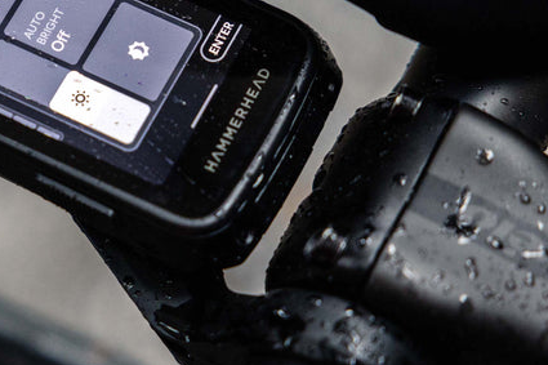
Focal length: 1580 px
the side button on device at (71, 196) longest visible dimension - 1.6 centimetres.
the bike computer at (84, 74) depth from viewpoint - 30.4 centimetres.
